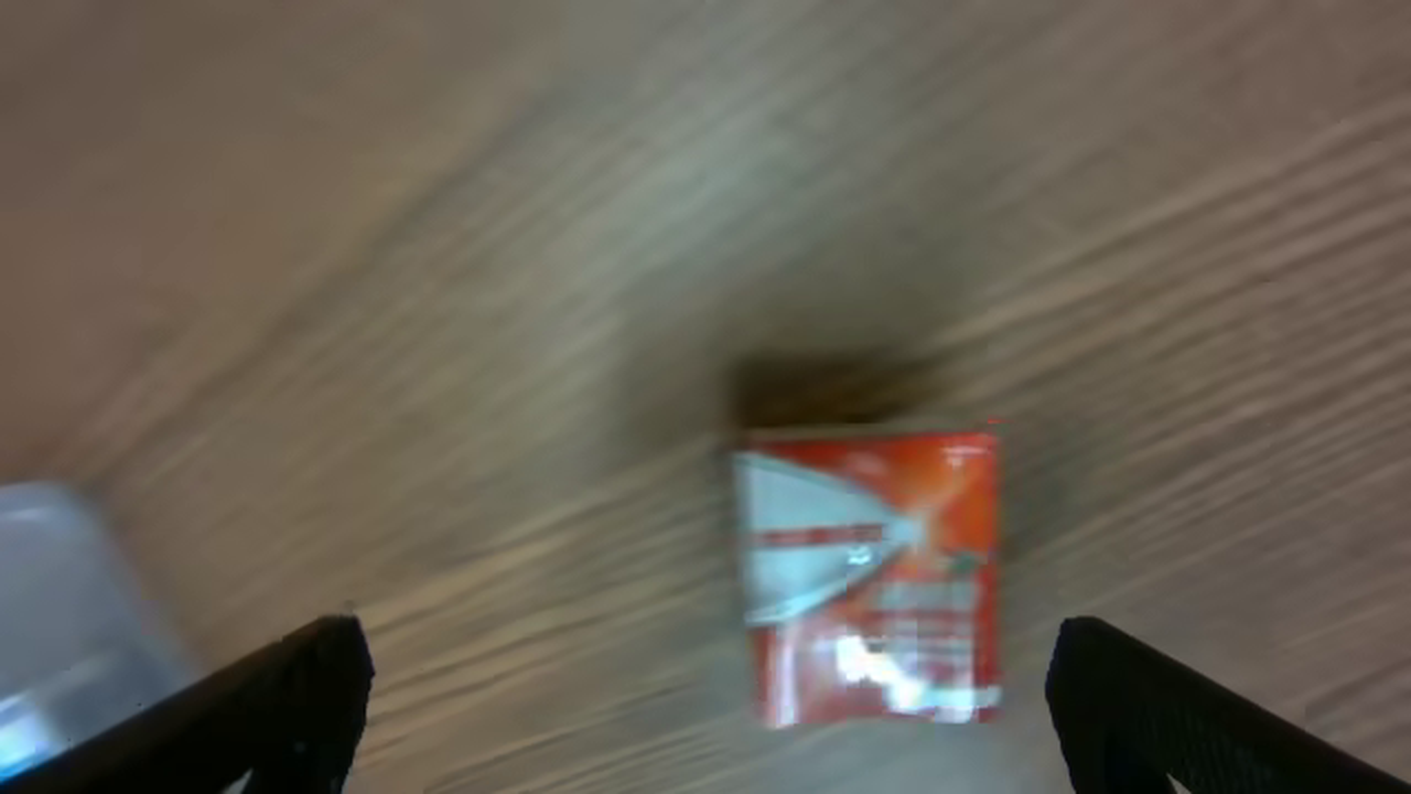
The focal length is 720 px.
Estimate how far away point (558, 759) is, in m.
0.261
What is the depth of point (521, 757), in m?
0.262
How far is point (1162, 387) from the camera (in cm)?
21.9
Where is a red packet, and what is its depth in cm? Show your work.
Location: (869, 532)
Opposite edges: (864, 430), (871, 715)
Apparent size = √((871 − 864)² + (715 − 430)²) = 285 px
Actual size ≈ 8.7 cm
Depth = focal length × actual size ÷ apparent size = 720 × 8.7 ÷ 285 = 22.0 cm
